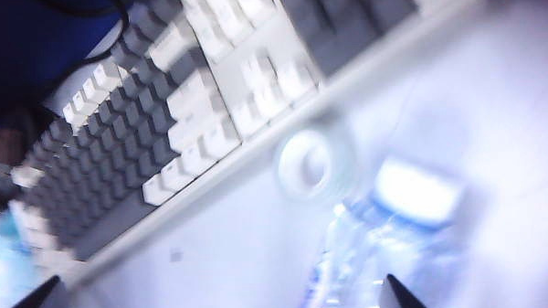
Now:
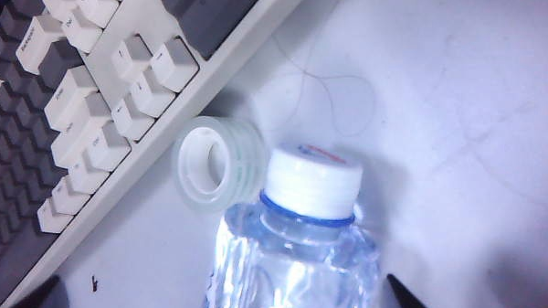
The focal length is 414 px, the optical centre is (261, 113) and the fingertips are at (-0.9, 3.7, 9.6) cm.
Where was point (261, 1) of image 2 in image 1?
[384, 50]
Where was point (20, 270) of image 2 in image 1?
[111, 234]
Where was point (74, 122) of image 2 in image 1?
[195, 114]
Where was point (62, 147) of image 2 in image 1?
[180, 133]
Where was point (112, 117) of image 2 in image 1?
[231, 115]
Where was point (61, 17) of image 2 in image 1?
[200, 30]
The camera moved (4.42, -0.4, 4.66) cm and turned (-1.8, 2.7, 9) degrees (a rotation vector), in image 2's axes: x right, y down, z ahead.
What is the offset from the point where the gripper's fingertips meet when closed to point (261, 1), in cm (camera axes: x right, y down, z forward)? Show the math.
Match in image 1: (384, 50)
Lens distortion: small
With the camera's turn undone = (384, 50) rotated by (1.8, -2.7, -9) degrees = (352, 21)
Shift in x = 352 - 261 = 91 px
Pixels from centre = 352 - 261 = 91 px
Depth = (focal length * move right - pixels from centre * move ahead) / shift = (414 * 4.42 - 91 * 4.66) / 91 = (1829.88 - 424.06) / 91 = 1405.82 / 91 = 15.4 cm
Right of the camera = (x - centre x) * depth / focal length = (261 - 261) * 15.4 / 414 = 0.0 cm
Down from the camera = (y - centre y) * depth / focal length = (1 - 113) * 15.4 / 414 = -4.2 cm
From the fingertips = (right, down, depth) - fingertips = (0.0, -4.2, 15.4) - (-0.9, 3.7, 9.6) = (0.9, -7.9, 5.8) cm
Would the fingertips close on that exact spot? no
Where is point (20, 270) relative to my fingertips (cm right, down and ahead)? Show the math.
Match in image 1: (111, 234)
Lens distortion: small
With the camera's turn undone = (111, 234) rotated by (1.8, -2.7, -9) degrees = (110, 246)
Shift in x = 110 - 20 = 90 px
Pixels from centre = 110 - 261 = -151 px
Depth = (focal length * move right - pixels from centre * move ahead) / shift = (414 * 4.42 - (-151) * 4.66) / 90 = (1829.88 - (-703.66)) / 90 = 2533.54 / 90 = 28.2 cm
Right of the camera = (x - centre x) * depth / focal length = (20 - 261) * 28.2 / 414 = -16.4 cm
Down from the camera = (y - centre y) * depth / focal length = (270 - 113) * 28.2 / 414 = 10.7 cm
From the fingertips = (right, down, depth) - fingertips = (-16.4, 10.7, 28.2) - (-0.9, 3.7, 9.6) = (-15.5, 7.0, 18.6) cm
Would the fingertips close on that exact spot? no
